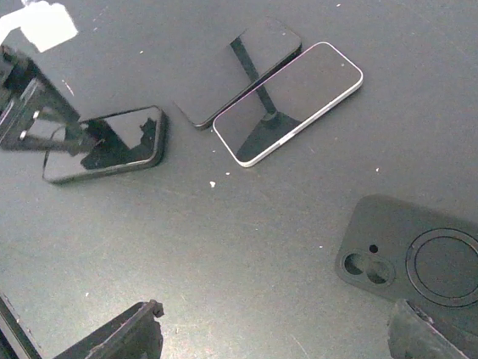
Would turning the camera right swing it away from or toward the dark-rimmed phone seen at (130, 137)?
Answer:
Away from
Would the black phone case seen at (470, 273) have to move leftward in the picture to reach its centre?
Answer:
Yes
